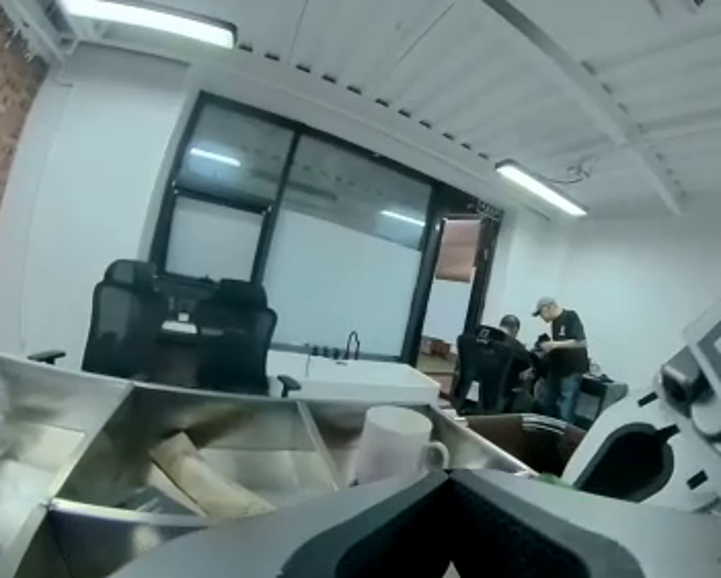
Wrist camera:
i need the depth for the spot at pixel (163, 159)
approx. 2.21 meters

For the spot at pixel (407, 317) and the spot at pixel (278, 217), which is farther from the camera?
the spot at pixel (407, 317)

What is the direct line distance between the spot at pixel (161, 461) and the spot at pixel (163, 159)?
approx. 2.59 meters

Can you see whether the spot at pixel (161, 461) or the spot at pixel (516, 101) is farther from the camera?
the spot at pixel (516, 101)

